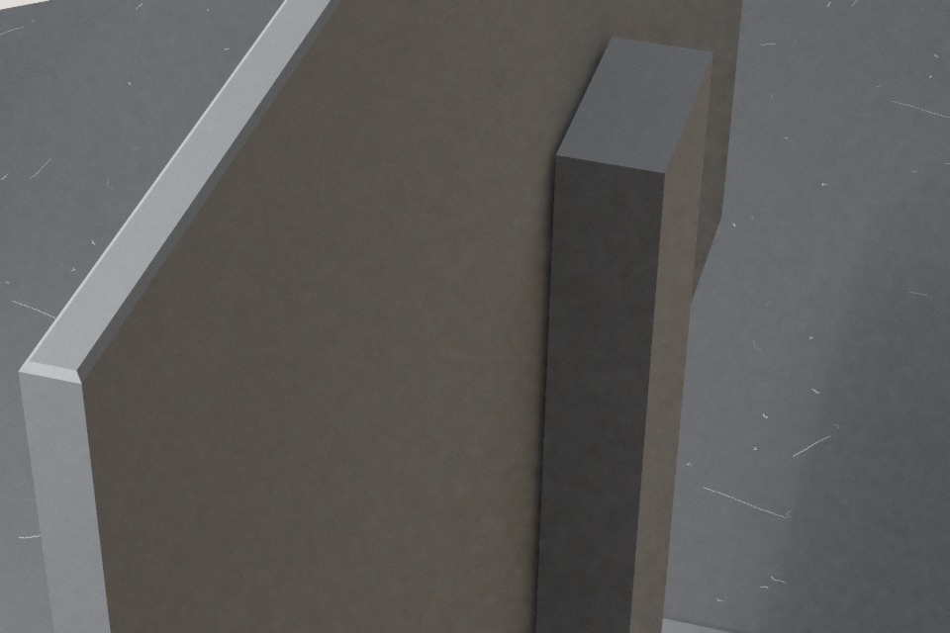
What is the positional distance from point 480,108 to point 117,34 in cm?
69.4

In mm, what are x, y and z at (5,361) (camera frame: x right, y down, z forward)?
(-185, 18, 899)

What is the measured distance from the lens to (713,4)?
0.73 meters

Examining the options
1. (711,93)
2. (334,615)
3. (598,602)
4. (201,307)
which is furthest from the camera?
(711,93)

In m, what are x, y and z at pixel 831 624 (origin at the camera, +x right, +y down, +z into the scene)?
(0.123, 0.107, 0.789)

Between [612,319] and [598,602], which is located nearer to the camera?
[612,319]

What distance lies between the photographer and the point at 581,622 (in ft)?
1.96

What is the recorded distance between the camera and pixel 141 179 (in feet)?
3.29

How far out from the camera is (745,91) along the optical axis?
1069mm

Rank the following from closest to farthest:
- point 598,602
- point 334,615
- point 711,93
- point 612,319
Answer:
point 334,615 → point 612,319 → point 598,602 → point 711,93

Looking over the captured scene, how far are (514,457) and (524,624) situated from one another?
0.07 meters

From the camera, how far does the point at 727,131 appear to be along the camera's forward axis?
32.64 inches

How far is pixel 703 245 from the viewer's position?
0.82 metres

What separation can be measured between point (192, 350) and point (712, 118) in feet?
1.63

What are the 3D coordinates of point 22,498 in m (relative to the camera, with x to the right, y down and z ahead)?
(-0.166, 0.067, 0.835)

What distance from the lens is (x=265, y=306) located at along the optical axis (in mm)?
328

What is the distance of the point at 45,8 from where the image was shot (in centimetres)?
112.1

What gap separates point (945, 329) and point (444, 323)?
521mm

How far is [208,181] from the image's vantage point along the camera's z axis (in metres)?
0.30

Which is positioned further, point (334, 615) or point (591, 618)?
point (591, 618)

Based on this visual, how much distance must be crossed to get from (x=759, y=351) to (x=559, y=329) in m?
0.38

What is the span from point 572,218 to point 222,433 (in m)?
0.21
